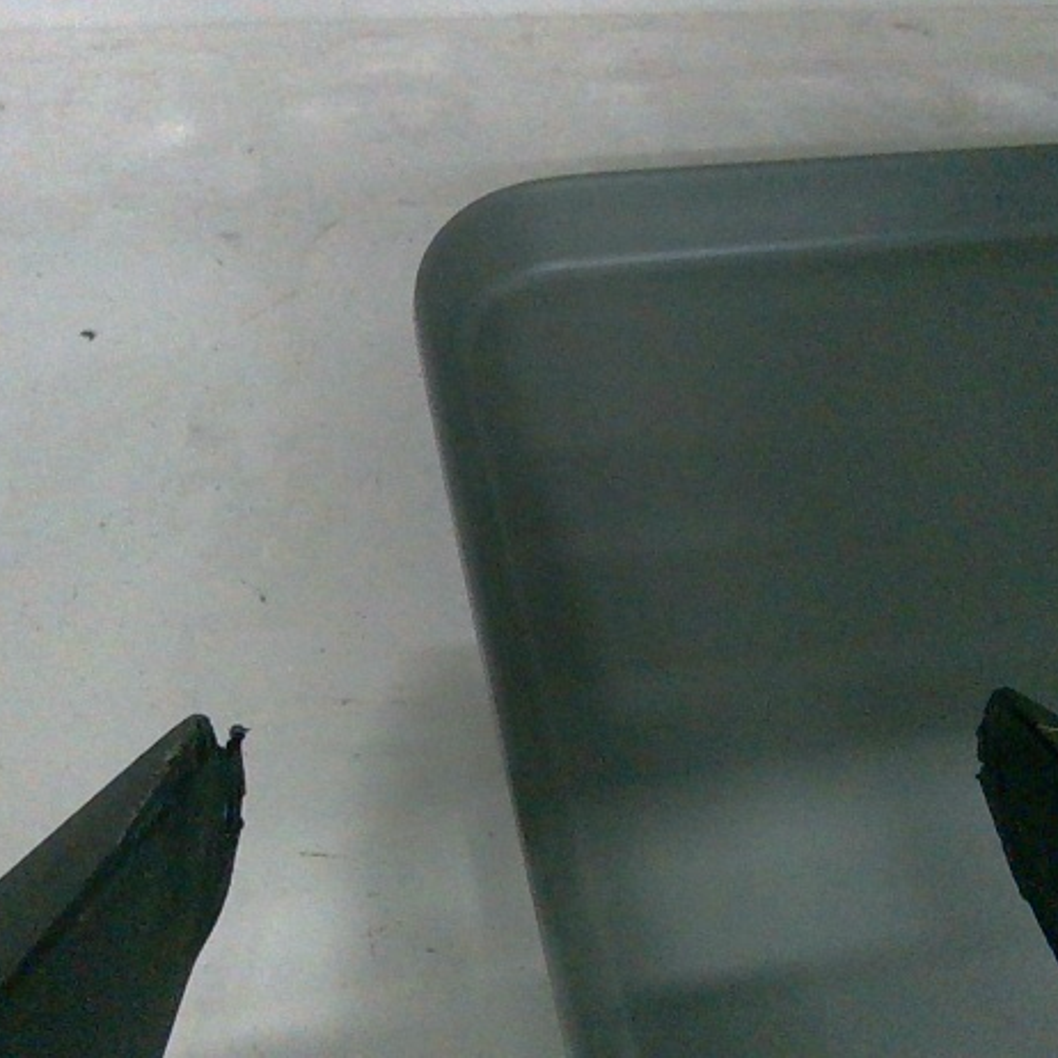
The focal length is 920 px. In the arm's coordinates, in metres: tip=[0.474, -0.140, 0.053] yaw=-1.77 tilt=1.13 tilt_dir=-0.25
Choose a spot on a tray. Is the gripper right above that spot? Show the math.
Tray: at (692, 445)
Going straight down, the gripper lands at: (554, 803)
Offset right in the image: about 0.029 m
Offset up in the image: about 0.066 m
Image right, in the arm's axes = (cos(yaw), sin(yaw)) = (cos(-1.77), sin(-1.77)) = (-0.198, -0.980)
Image up, in the arm's axes = (-sin(yaw), cos(yaw)) = (0.980, -0.198)
Move = offset right * image right + offset up * image up = 0.029 * (-0.198, -0.980) + 0.066 * (0.980, -0.198) = (0.059, -0.041) m
New position = tip + move = (0.474, -0.140) + (0.059, -0.041) = (0.533, -0.181) m
Distance to move = sqrt(0.059^2 + (-0.041)^2) = 0.072 m
Lined up (within 0.02 m)? 0.072 >= 0.02, so no
